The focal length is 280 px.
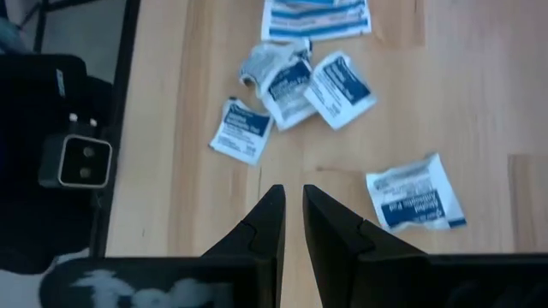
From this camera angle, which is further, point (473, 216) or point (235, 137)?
point (235, 137)

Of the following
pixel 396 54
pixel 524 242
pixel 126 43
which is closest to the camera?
pixel 524 242

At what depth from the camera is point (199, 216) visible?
235mm

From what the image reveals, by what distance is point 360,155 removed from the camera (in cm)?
20.1

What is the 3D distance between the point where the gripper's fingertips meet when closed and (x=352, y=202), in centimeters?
10.1

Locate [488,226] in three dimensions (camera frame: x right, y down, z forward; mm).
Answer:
(133, 45, 170)

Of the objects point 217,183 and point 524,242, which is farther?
point 217,183

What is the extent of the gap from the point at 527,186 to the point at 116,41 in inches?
14.95

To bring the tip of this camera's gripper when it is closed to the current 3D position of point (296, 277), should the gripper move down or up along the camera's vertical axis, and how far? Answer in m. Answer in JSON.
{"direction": "down", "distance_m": 0.071}

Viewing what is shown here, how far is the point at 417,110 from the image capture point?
194mm

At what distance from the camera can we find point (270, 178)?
0.723 feet

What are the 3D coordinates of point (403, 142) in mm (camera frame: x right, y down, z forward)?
(91, -8, 193)

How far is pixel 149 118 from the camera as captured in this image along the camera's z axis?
269 millimetres

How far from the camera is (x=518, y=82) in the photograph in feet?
0.581

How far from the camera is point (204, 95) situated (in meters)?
0.252

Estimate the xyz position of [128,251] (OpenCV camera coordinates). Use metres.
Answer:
(-0.132, 0.088, 0.252)

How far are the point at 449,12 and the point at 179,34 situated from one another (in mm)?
232

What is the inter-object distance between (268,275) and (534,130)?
8.11 inches

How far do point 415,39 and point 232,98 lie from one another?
14.9cm

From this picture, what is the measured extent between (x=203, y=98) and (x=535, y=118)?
242mm

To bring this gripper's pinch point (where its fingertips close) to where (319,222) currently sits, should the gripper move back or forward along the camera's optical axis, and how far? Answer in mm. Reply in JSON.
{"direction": "back", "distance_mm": 26}

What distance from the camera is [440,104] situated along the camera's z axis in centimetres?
19.0

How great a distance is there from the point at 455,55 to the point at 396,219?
121 millimetres

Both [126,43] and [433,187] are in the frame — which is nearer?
[433,187]

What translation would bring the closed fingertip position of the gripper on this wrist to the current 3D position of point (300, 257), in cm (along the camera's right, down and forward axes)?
(1.0, 5.7, 9.4)

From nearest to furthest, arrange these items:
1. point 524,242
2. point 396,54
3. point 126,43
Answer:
point 524,242
point 396,54
point 126,43

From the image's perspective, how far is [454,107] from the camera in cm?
18.7
